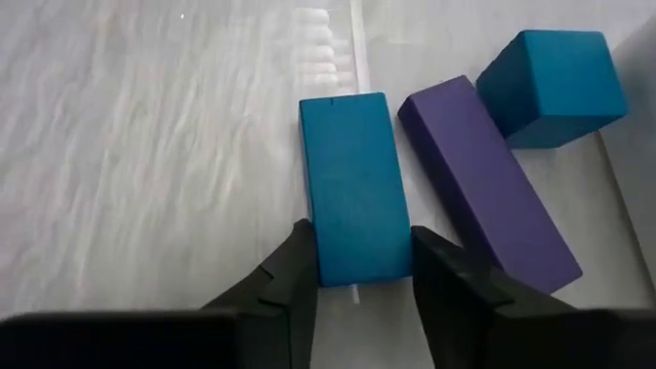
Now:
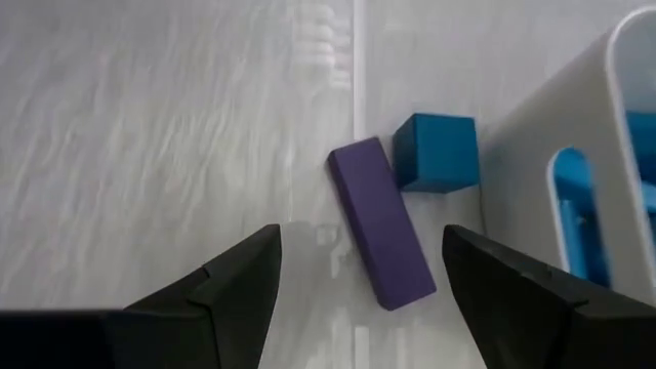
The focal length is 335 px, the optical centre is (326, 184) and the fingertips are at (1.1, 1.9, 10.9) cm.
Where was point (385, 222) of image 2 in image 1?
[496, 186]
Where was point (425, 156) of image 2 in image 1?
[547, 87]
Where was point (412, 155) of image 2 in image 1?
[526, 88]
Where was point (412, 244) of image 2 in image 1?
[539, 213]
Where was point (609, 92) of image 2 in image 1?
out of view
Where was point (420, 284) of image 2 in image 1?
[561, 267]
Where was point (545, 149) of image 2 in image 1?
out of view
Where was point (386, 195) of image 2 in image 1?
[492, 147]
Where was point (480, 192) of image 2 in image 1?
[598, 140]
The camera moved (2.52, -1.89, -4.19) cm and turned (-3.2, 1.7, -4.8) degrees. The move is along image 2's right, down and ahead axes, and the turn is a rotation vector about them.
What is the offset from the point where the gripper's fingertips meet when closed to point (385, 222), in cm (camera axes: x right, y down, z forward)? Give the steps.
Same point in image 1: (496, 186)
Lens distortion: small
With the camera's turn undone = (496, 186) rotated by (3.2, -1.7, 4.8) degrees = (484, 181)
Disparity in x = 484 - 385 = 99 px
Pixels from centre = 484 - 326 = 158 px
Depth = (focal length × move right - pixels from centre × move ahead) / disparity = (335 × 2.52 - 158 × (-4.19)) / 99 = (844.2 - (-662.02)) / 99 = 1506.22 / 99 = 15.2 cm
Right of the camera = (x - centre x) × depth / focal length = (385 - 326) × 15.2 / 335 = 2.7 cm
Down from the camera = (y - centre y) × depth / focal length = (222 - 184) × 15.2 / 335 = 1.7 cm
Offset = (right, down, depth) - fingertips = (2.7, 1.7, 15.2) - (1.1, 1.9, 10.9) = (1.6, -0.2, 4.3) cm
Would the fingertips close on that exact spot? no
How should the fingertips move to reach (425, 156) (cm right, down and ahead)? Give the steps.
Same point in image 1: (547, 87)
Lens distortion: small
With the camera's turn undone = (547, 87) rotated by (3.2, -1.7, 4.8) degrees = (544, 87)
Disparity in x = 544 - 425 = 119 px
Pixels from centre = 544 - 326 = 218 px
Depth = (focal length × move right - pixels from centre × move ahead) / disparity = (335 × 2.52 - 218 × (-4.19)) / 119 = (844.2 - (-913.42)) / 119 = 1757.62 / 119 = 14.8 cm
Right of the camera = (x - centre x) × depth / focal length = (425 - 326) × 14.8 / 335 = 4.4 cm
Down from the camera = (y - centre y) × depth / focal length = (156 - 184) × 14.8 / 335 = -1.2 cm
Offset = (right, down, depth) - fingertips = (4.4, -1.2, 14.8) - (1.1, 1.9, 10.9) = (3.3, -3.1, 3.9) cm
Would the fingertips close on that exact spot? no
